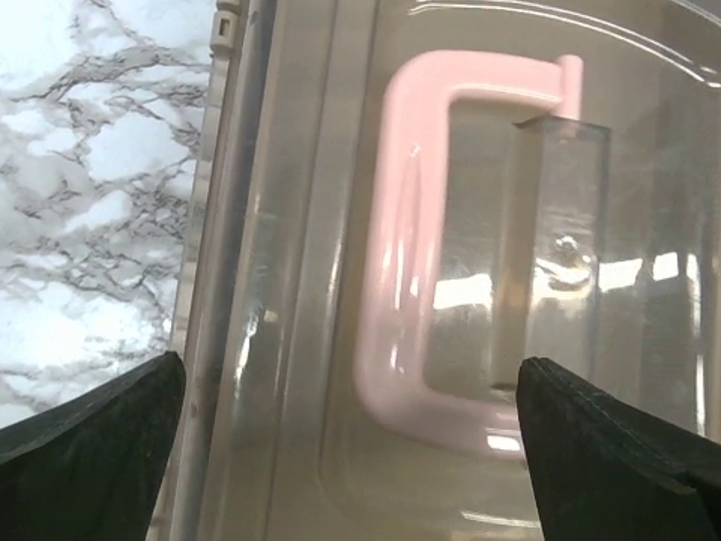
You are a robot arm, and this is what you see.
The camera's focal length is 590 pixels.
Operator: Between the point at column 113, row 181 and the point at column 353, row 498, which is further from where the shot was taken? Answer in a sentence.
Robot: Measured from the camera, the farther of the point at column 353, row 498 and the point at column 113, row 181 is the point at column 113, row 181.
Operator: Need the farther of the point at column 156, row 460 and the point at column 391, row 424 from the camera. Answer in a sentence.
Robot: Between the point at column 156, row 460 and the point at column 391, row 424, the more distant from the lens is the point at column 391, row 424.
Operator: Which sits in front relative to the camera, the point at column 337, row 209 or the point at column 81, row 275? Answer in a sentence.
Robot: Measured from the camera, the closer of the point at column 337, row 209 and the point at column 81, row 275 is the point at column 337, row 209.
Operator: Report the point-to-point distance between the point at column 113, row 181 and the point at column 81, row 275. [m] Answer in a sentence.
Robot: As the crow flies, the point at column 113, row 181 to the point at column 81, row 275 is 0.059 metres.
